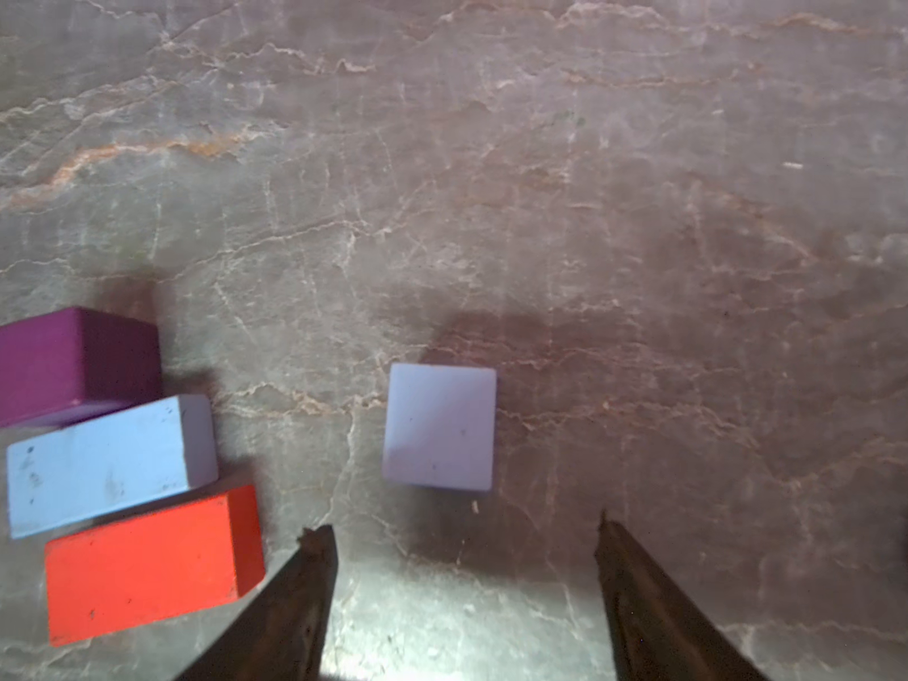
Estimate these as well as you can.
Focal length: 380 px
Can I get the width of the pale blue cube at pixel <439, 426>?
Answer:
about 3.0 cm
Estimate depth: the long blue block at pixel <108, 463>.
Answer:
about 12.2 cm
